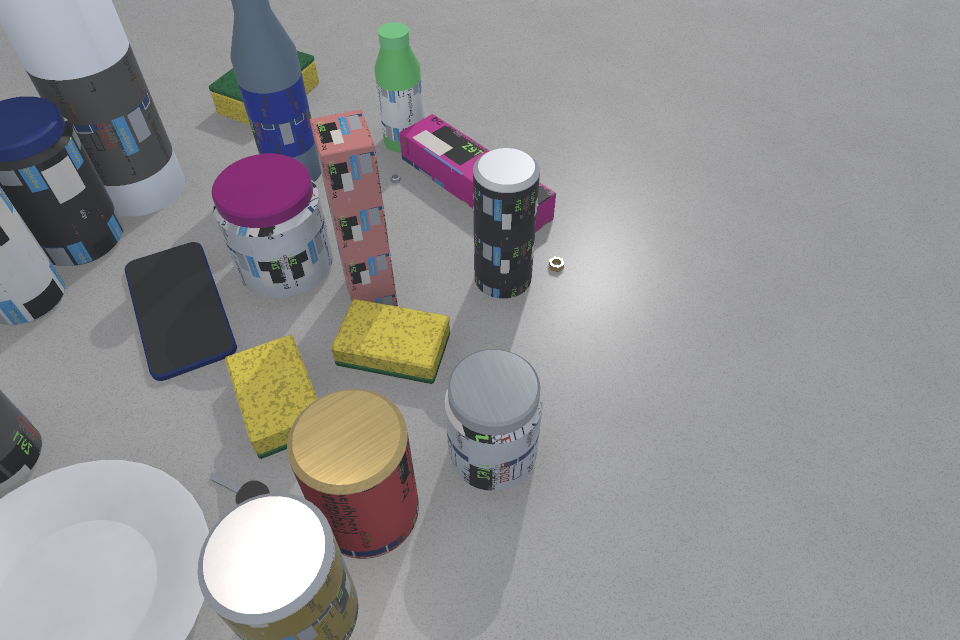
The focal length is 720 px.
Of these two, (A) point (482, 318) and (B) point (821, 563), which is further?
(A) point (482, 318)

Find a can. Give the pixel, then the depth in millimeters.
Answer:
(504,221), 573 millimeters

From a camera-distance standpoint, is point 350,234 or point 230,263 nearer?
point 350,234

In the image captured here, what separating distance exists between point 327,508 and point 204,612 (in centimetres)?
12.8

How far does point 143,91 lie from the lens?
662 millimetres

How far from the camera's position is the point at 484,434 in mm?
474

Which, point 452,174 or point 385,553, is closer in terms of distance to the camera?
point 385,553

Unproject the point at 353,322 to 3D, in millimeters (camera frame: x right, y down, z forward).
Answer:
(-107, 2, 603)

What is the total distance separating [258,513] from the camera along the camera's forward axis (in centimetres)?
40.7

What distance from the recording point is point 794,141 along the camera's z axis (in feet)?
2.616

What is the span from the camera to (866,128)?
0.812m

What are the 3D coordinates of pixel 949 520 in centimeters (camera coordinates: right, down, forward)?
(34.0, 14.5, 51.8)

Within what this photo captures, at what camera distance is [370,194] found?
0.542 meters

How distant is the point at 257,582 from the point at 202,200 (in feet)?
1.556

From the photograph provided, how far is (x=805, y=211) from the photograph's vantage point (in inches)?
28.55

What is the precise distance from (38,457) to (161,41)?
0.615 meters

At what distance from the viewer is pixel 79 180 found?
2.060 feet

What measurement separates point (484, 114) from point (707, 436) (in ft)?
1.510
